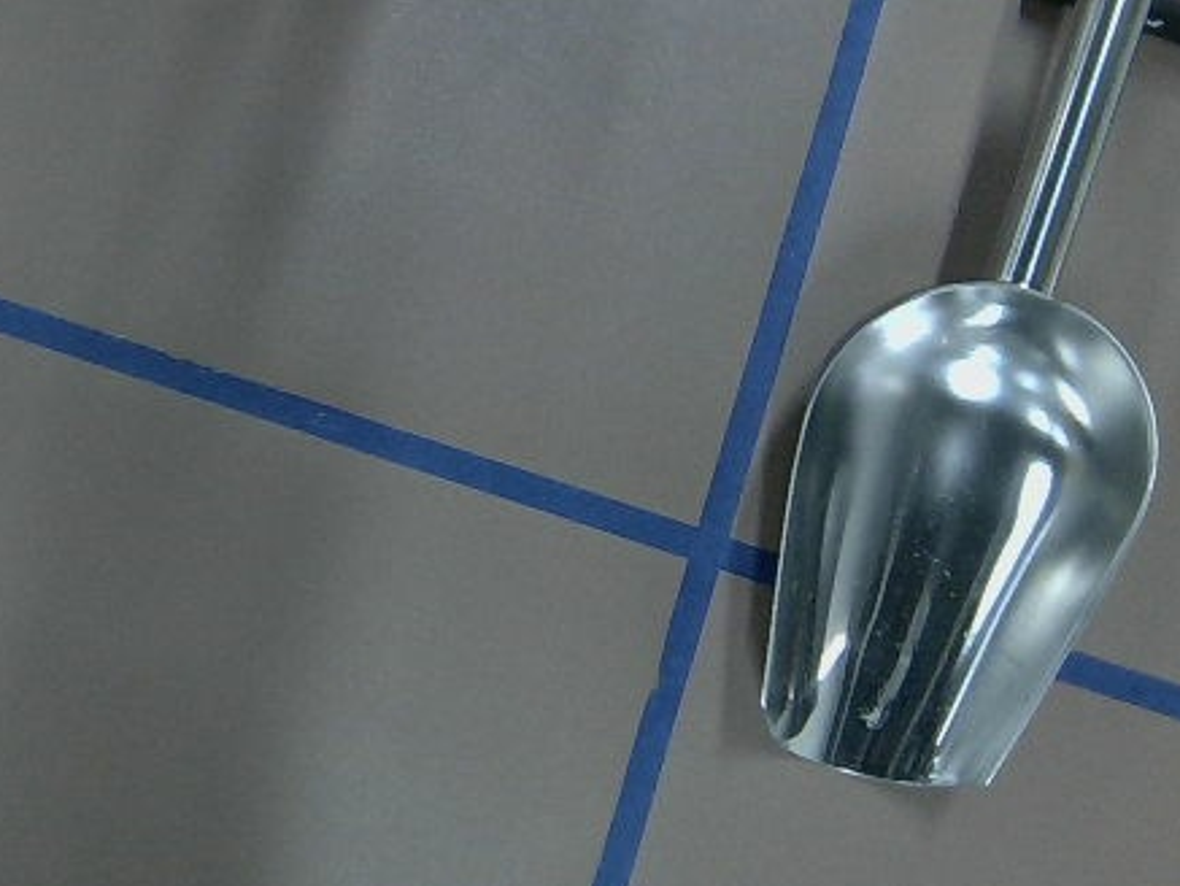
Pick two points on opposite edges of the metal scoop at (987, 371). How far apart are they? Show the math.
Actual span ~ 8.1 cm
Edge pixels: (875, 319), (1154, 448)
Span in the image = sqrt((1154 - 875)**2 + (448 - 319)**2) = 307 px
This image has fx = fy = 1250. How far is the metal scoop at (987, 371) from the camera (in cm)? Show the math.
Distance = focal length * actual span / span in the image = 1250 * 8.1 / 307 = 33.0 cm
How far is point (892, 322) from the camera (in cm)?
34.5
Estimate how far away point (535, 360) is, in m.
0.377
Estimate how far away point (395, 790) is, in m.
0.359
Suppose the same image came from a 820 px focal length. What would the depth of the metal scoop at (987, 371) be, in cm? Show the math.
Distance = focal length * actual span / span in the image = 820 * 8.1 / 307 = 21.6 cm
